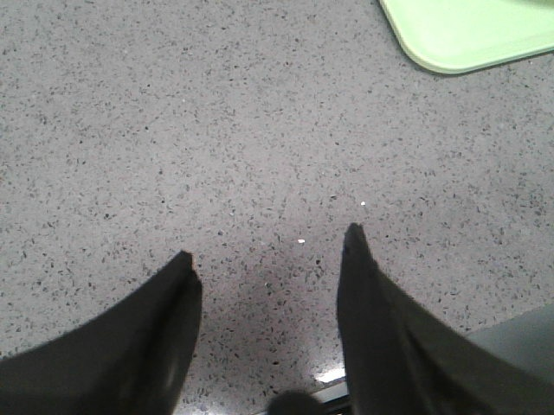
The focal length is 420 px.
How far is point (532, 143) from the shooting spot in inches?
11.03

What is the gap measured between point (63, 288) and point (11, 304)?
0.03 m

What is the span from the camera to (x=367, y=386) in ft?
0.32

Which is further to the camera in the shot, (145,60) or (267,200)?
(145,60)

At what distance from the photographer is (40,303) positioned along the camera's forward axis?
9.24 inches

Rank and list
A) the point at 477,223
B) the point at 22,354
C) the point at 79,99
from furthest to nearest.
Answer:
1. the point at 79,99
2. the point at 477,223
3. the point at 22,354

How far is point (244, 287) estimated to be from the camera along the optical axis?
0.791 feet

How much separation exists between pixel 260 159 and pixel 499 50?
19.0cm

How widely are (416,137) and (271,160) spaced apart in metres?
0.10

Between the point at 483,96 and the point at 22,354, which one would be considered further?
the point at 483,96

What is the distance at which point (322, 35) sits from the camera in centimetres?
30.7

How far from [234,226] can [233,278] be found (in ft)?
0.10

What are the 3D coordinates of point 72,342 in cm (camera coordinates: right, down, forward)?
(-3.4, 2.6, 7.2)

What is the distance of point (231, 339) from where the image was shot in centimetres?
23.1

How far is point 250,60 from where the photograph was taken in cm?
29.8

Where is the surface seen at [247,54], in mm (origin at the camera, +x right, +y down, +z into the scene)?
(-22, -94, 299)

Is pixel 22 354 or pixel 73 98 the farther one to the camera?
pixel 73 98

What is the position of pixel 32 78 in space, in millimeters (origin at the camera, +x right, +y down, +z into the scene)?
(-164, -74, 287)

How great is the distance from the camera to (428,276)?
9.68 inches

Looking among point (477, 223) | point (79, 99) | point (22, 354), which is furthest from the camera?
point (79, 99)

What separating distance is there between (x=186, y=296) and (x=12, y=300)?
185 mm

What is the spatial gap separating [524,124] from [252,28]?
198 mm

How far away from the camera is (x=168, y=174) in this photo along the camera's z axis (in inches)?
10.42
